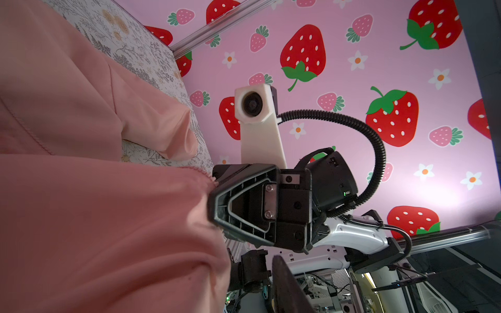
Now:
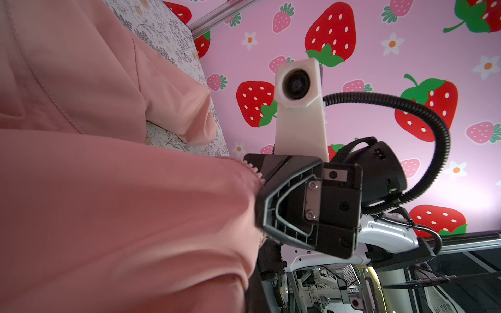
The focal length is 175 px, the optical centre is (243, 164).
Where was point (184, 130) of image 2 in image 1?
[165, 147]
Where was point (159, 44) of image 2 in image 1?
[139, 66]
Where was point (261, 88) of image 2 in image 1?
hidden
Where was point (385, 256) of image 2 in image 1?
[362, 257]
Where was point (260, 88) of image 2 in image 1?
hidden
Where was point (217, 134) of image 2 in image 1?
[201, 148]
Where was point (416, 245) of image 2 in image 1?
[385, 244]
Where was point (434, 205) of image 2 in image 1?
[410, 205]
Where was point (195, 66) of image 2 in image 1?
[177, 85]
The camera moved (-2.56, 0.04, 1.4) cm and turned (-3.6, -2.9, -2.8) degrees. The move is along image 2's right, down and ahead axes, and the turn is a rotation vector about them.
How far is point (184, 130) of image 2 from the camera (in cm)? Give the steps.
Same point in image 1: (165, 147)
Lens distortion: small
Corrected for the turn = (165, 147) rotated by (3.6, 2.9, 2.8) degrees = (176, 133)
Parallax in x = 176 − 184 = -8 px, too small to triangulate
Depth ≈ 39.8 cm
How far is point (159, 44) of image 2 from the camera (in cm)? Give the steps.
Same point in image 1: (139, 66)
Lens distortion: small, but non-square pixels can throw off triangulation
Depth ≈ 44.6 cm
